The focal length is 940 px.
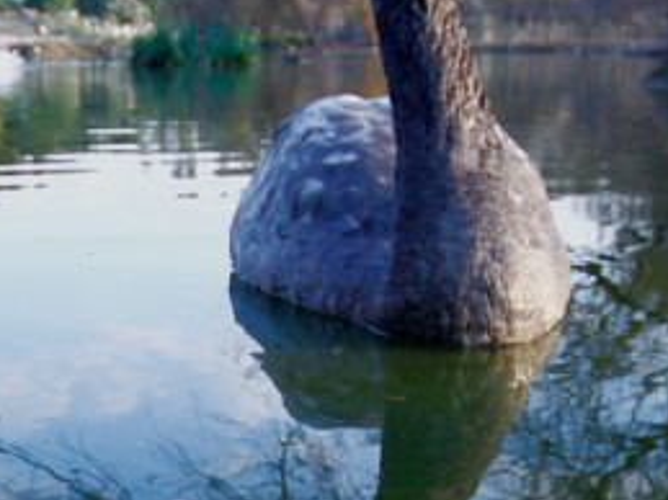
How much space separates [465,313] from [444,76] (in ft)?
2.62

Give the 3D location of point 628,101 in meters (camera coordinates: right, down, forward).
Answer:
(4.55, -2.41, 15.65)

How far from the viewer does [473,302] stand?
10.5ft

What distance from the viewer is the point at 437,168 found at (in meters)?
3.19

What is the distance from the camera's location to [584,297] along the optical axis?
13.4ft

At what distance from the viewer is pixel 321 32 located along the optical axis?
170 feet

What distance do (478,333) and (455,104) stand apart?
77 cm

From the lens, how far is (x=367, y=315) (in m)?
3.41

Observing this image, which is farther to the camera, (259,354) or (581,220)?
(581,220)

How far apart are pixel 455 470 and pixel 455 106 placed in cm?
131

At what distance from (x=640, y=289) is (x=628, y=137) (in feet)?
20.7

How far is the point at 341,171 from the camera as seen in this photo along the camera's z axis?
384cm

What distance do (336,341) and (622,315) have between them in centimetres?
115

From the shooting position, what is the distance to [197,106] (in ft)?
45.1

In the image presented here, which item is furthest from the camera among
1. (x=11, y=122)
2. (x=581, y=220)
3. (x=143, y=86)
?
(x=143, y=86)

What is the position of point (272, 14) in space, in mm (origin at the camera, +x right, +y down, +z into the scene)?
(-3447, -13042, 50879)

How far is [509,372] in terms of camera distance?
10.3 feet

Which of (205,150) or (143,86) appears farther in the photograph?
(143,86)

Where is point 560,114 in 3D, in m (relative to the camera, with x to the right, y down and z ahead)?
(2.92, -1.83, 12.95)

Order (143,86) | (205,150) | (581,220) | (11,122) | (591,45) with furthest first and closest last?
1. (591,45)
2. (143,86)
3. (11,122)
4. (205,150)
5. (581,220)

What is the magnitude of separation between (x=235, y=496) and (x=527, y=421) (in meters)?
0.94

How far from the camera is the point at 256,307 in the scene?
376 centimetres

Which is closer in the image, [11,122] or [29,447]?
[29,447]
